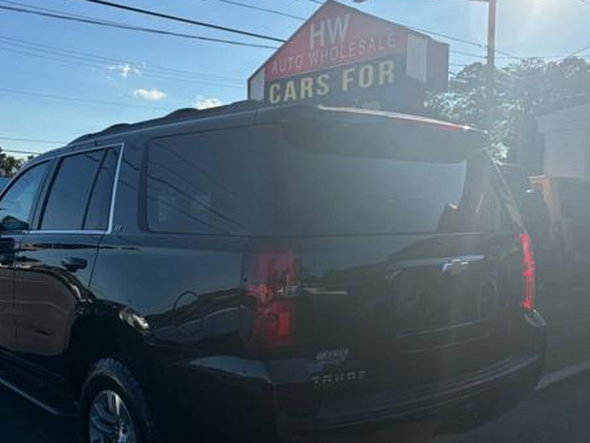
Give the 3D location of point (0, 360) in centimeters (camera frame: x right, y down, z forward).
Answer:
(-208, 98, 458)

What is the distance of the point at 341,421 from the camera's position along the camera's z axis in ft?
8.67

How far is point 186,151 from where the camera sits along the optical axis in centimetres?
323

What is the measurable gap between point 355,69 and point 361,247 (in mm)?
9614

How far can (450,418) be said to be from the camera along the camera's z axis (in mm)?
3099

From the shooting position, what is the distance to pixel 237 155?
2.96 meters

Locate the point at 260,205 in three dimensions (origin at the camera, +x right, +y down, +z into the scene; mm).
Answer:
(-142, -64, 2759)

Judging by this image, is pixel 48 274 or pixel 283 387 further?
pixel 48 274

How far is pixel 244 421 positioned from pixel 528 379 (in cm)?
182

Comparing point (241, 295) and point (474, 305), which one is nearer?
point (241, 295)

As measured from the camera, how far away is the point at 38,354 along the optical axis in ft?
13.2

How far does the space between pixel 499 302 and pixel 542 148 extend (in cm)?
2478

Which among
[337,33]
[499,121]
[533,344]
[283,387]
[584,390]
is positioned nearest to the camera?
[283,387]

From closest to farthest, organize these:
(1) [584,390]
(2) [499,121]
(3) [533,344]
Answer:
(3) [533,344] → (1) [584,390] → (2) [499,121]

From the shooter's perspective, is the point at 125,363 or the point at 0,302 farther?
the point at 0,302

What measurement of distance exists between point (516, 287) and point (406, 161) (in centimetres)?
104

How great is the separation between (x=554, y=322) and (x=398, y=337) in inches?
254

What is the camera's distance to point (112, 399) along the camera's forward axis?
3.27 m

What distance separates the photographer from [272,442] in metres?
2.54

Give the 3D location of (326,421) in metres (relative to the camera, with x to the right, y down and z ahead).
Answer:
(0.12, 0.78, 2.61)

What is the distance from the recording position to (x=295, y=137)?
9.39 feet

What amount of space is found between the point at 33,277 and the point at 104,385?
1.13m

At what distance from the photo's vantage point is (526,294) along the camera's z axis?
3.85 metres
